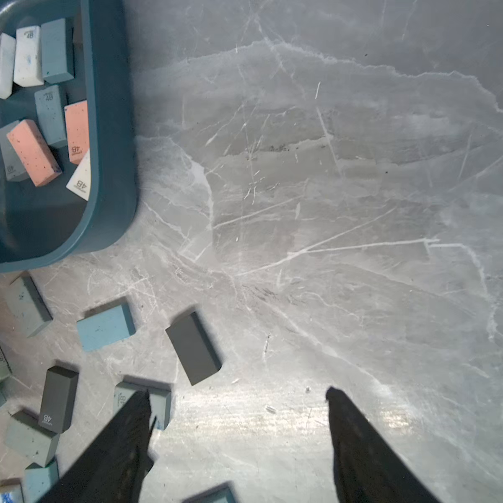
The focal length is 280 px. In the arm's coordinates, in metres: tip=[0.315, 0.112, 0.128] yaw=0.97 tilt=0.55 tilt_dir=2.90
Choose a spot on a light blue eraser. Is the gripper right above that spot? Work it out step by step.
Light blue eraser: at (106, 327)
Spot straight below the gripper: (273, 327)
Error right in the picture ≈ -0.133 m
Error up in the picture ≈ -0.005 m
Picture right, in the arm's axes = (cos(yaw), sin(yaw)) = (cos(0.97), sin(0.97)) = (0.565, 0.825)
Picture up, in the arm's axes = (-sin(yaw), cos(yaw)) = (-0.825, 0.565)
Move = error right × picture right + error up × picture up = -0.133 × (0.565, 0.825) + (-0.005) × (-0.825, 0.565) = (-0.071, -0.113) m
Target = tip + move = (0.315, 0.112) + (-0.071, -0.113) = (0.244, -0.001) m
Length of the move = √((-0.071)² + (-0.113)²) = 0.133 m
Lined up (within 0.02 m)? 0.133 ≥ 0.02, so no
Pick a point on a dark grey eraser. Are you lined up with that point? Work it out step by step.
Dark grey eraser: at (61, 378)
Spot straight below the gripper: (273, 327)
Error right in the picture ≈ -0.174 m
Error up in the picture ≈ -0.045 m
Picture right, in the arm's axes = (cos(yaw), sin(yaw)) = (cos(0.97), sin(0.97)) = (0.565, 0.825)
Picture up, in the arm's axes = (-sin(yaw), cos(yaw)) = (-0.825, 0.565)
Move = error right × picture right + error up × picture up = -0.174 × (0.565, 0.825) + (-0.045) × (-0.825, 0.565) = (-0.061, -0.169) m
Target = tip + move = (0.315, 0.112) + (-0.061, -0.169) = (0.254, -0.057) m
Length of the move = √((-0.061)² + (-0.169)²) = 0.180 m
Lined up (within 0.02 m)? 0.180 ≥ 0.02, so no
